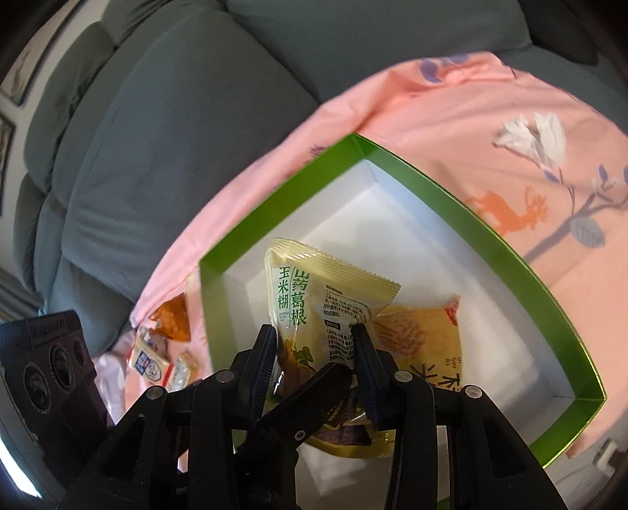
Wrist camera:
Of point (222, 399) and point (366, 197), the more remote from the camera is point (366, 197).
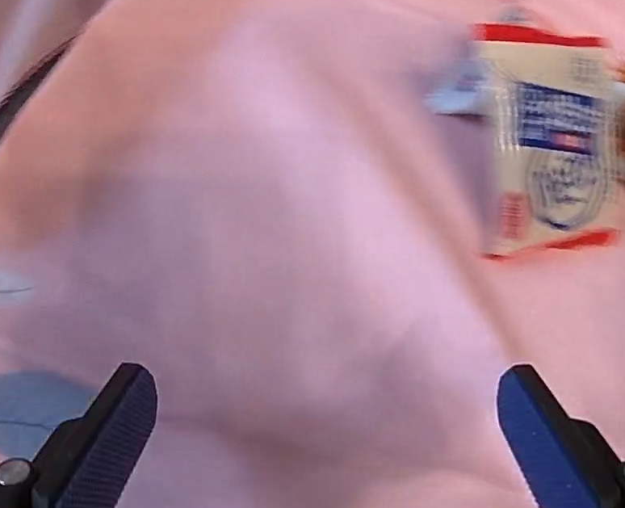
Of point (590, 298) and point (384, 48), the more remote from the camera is point (384, 48).
